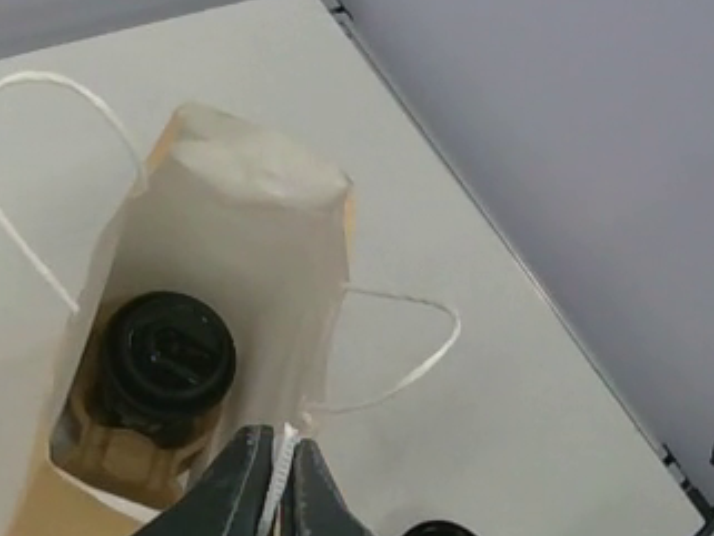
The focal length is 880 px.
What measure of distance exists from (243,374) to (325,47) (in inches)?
18.90

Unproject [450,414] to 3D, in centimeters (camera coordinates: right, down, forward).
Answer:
(8.4, 13.3, 78.7)

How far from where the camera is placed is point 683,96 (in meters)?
0.799

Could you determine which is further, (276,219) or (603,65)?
(603,65)

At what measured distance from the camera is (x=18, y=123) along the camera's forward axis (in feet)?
2.401

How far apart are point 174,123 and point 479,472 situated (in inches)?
17.55

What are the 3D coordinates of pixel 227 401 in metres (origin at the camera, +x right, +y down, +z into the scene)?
(-0.089, 0.092, 0.594)

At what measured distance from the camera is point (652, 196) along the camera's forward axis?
0.850 metres

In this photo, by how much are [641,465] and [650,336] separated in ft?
0.431

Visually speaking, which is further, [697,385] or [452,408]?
[697,385]

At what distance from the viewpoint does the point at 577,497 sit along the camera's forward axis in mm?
807

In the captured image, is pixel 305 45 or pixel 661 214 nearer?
pixel 661 214

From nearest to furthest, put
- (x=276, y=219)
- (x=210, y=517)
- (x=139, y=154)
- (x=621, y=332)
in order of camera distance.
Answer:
(x=210, y=517) → (x=276, y=219) → (x=139, y=154) → (x=621, y=332)

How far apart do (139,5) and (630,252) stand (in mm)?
537

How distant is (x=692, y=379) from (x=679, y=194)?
191 millimetres

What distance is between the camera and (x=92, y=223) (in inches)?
28.24

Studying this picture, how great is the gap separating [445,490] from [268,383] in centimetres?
27.1

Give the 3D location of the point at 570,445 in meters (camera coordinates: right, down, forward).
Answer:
(0.203, 0.170, 0.834)

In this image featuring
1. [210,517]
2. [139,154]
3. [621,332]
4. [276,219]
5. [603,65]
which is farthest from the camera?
[621,332]

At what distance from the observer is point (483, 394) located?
32.16 inches

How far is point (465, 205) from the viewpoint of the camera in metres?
0.933

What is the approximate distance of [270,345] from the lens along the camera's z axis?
0.564 metres

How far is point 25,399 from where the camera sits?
61.9 cm
